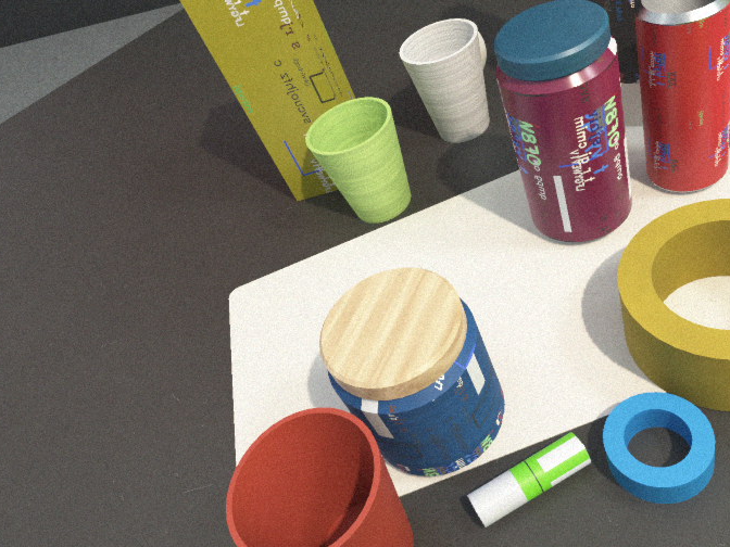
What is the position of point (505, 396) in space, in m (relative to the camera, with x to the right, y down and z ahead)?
(0.084, 0.074, 0.385)

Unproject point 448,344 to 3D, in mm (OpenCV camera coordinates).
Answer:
(39, 34, 307)

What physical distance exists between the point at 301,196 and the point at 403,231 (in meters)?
0.123

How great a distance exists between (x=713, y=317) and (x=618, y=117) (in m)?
0.130

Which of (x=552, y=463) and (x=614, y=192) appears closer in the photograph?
(x=552, y=463)

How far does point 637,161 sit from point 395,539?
32.7 centimetres

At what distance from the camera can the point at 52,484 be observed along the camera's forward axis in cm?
47.3

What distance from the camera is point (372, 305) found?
0.341 meters

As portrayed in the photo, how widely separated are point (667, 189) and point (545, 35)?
0.154 metres

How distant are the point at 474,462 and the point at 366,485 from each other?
62 mm

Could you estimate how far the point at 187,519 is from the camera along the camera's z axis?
0.412m

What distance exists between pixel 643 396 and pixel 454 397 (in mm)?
103

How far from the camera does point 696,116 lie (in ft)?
1.277

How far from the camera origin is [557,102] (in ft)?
1.178

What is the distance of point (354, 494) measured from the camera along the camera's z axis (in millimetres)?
363

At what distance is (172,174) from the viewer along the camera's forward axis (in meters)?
0.718

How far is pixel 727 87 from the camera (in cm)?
38.3

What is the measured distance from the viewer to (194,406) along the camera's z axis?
47.4 centimetres

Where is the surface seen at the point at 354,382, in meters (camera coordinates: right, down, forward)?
(-0.005, 0.052, 0.312)
